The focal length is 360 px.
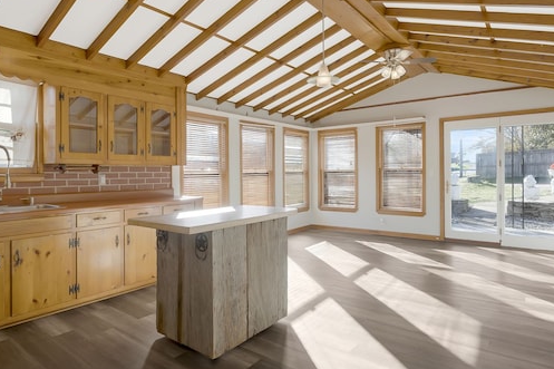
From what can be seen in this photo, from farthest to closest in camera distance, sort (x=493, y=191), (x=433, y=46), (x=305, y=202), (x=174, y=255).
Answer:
1. (x=305, y=202)
2. (x=493, y=191)
3. (x=433, y=46)
4. (x=174, y=255)

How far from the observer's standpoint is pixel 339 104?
7467mm

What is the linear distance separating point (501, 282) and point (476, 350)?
1.90 m

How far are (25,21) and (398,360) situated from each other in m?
4.11

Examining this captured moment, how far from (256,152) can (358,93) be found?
2.34 m

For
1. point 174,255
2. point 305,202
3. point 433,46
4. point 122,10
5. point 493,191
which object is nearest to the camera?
point 174,255

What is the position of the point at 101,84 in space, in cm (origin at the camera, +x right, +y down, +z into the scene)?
(-188, -108, 386)

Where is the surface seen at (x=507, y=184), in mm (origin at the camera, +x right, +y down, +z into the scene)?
(3778, -4, 5876)

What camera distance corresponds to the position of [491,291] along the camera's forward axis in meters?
3.84

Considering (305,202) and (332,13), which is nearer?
(332,13)

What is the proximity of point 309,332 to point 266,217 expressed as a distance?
0.99 metres

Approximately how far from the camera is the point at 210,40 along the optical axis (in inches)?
164

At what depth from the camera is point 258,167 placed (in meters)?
6.75

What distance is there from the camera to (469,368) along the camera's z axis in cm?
238

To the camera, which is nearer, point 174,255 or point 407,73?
point 174,255

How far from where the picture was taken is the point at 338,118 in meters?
7.81

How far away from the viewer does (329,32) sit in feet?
14.9

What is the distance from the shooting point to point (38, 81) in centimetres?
352

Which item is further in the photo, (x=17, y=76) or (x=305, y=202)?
(x=305, y=202)

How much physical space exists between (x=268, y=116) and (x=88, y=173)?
12.0 feet

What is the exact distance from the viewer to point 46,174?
146 inches

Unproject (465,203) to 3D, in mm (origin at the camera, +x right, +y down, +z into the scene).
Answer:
(3313, 328, 6330)

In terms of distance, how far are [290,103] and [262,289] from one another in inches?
173
